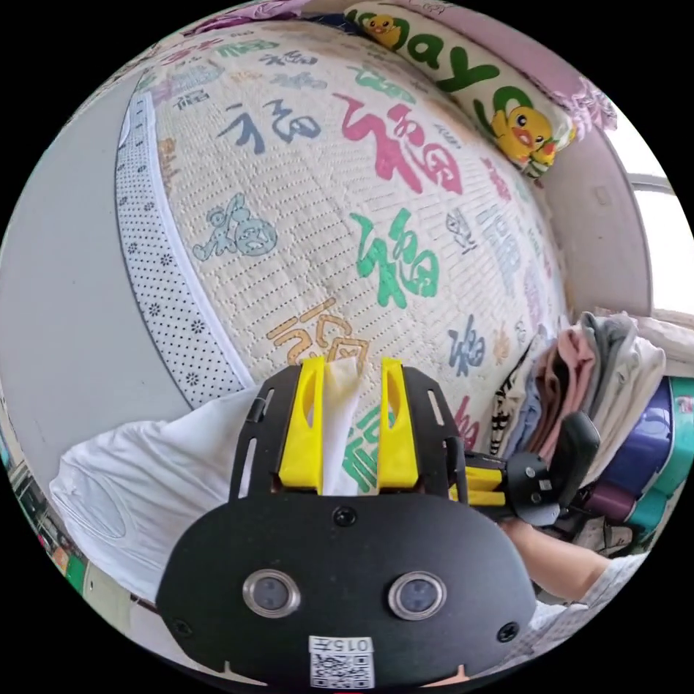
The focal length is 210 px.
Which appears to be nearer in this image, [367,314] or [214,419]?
[214,419]

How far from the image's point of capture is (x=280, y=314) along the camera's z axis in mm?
153

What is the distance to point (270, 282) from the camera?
0.149 meters

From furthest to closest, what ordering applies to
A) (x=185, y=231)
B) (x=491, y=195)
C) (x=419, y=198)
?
(x=491, y=195) > (x=419, y=198) > (x=185, y=231)

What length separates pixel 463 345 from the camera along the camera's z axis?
232 mm

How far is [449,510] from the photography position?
1.68 inches

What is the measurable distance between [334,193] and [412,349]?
16.9 cm

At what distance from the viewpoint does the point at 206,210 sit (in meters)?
0.123

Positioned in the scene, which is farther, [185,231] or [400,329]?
[400,329]

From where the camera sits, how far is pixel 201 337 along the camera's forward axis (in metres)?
0.128

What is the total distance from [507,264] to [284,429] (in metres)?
0.417

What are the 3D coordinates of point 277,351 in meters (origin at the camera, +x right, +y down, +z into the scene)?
(-0.053, 0.003, 0.153)

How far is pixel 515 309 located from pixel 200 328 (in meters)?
0.447

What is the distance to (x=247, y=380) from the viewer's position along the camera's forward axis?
143 mm

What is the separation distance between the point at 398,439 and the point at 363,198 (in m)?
0.207

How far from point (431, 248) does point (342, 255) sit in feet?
0.360

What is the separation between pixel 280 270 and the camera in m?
0.151

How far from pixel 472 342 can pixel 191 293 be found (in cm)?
30.3

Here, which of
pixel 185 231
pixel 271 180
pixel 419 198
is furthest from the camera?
pixel 419 198

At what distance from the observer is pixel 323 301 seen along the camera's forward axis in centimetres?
16.5

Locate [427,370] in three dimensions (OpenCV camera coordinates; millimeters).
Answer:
(87, 25, 211)

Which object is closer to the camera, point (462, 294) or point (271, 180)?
point (271, 180)

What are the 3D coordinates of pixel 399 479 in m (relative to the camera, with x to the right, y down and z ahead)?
(0.017, 0.044, 0.058)
